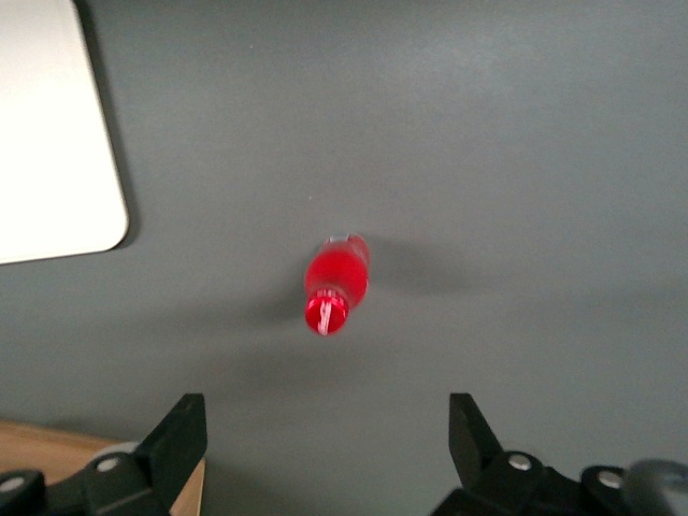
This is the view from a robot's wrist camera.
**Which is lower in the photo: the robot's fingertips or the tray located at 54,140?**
the robot's fingertips

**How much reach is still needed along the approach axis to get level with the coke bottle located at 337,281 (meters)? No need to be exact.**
0.14 meters

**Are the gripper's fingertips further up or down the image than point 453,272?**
down

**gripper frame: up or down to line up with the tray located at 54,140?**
up

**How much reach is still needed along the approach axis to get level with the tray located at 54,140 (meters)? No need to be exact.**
0.27 meters

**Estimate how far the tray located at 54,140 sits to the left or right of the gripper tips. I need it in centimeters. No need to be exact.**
left 29 centimeters

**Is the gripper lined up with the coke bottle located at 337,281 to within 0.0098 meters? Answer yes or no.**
no

